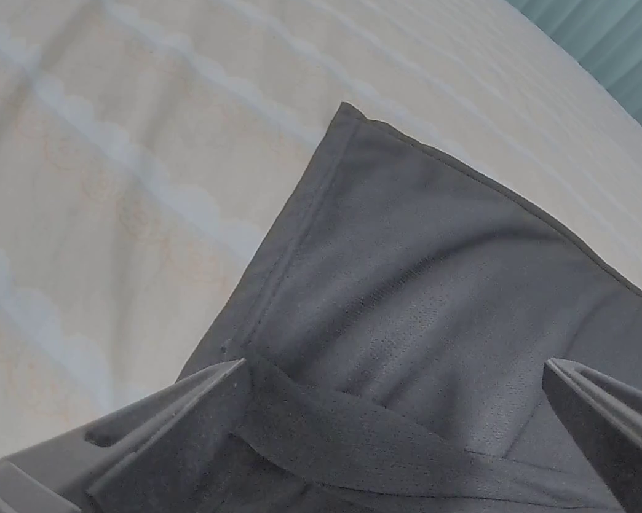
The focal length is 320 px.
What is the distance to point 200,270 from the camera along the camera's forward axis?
132mm

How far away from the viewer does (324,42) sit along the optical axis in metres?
0.225

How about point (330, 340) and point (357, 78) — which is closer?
point (330, 340)

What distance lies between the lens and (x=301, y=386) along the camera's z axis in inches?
4.72

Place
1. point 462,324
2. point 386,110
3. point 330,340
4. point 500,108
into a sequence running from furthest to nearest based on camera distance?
1. point 500,108
2. point 386,110
3. point 462,324
4. point 330,340

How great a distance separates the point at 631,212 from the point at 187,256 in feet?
1.759

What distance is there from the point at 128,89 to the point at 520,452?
281 mm

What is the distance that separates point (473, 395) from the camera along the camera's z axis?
13.8 cm

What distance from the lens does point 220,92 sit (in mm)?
171

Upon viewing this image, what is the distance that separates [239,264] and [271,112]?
9.5cm

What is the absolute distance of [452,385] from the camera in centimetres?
13.8

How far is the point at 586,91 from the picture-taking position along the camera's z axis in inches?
21.19

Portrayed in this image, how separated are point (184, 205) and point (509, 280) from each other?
18.4 centimetres

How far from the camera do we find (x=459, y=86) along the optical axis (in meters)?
0.271

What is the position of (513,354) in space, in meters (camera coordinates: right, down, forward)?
(0.103, 0.058, 0.155)

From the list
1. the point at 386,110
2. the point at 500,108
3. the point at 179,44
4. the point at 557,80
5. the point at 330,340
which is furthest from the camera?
the point at 557,80

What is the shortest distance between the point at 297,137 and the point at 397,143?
0.209ft

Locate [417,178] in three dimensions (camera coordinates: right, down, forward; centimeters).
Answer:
(5.7, -4.7, 18.3)

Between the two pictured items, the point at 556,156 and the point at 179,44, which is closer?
the point at 179,44

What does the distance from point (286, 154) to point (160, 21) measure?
140 millimetres

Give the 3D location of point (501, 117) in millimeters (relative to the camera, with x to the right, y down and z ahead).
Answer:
(184, -144, 276)

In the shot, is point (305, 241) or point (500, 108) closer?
point (305, 241)

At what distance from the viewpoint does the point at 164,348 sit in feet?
0.382
